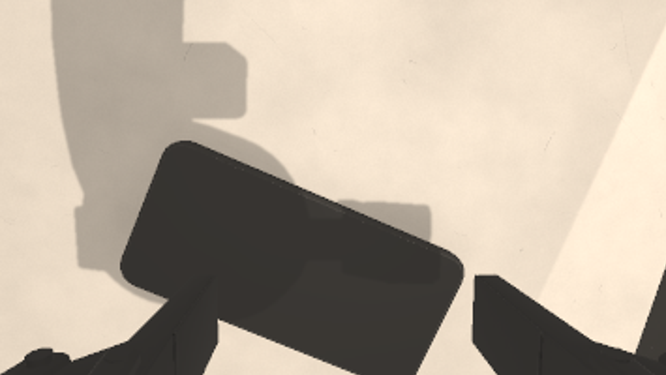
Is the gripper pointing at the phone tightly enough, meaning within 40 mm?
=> yes
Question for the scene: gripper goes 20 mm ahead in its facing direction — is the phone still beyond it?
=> yes
